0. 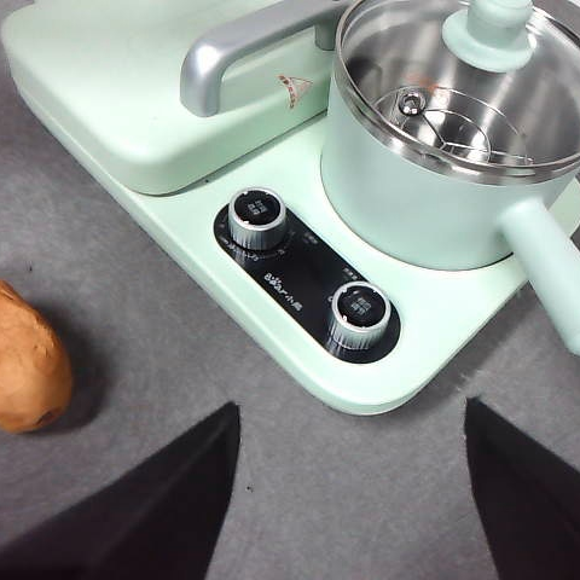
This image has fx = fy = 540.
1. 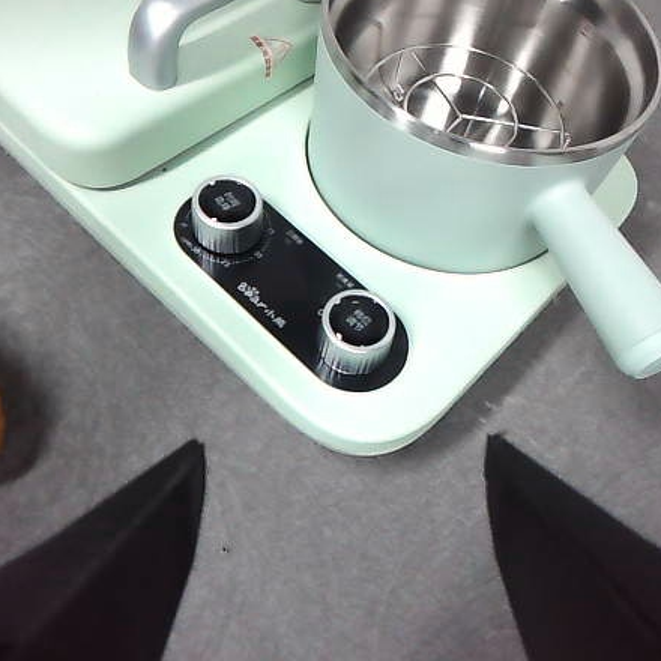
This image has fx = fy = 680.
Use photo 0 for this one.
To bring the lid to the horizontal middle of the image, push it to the left.
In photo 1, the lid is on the left.
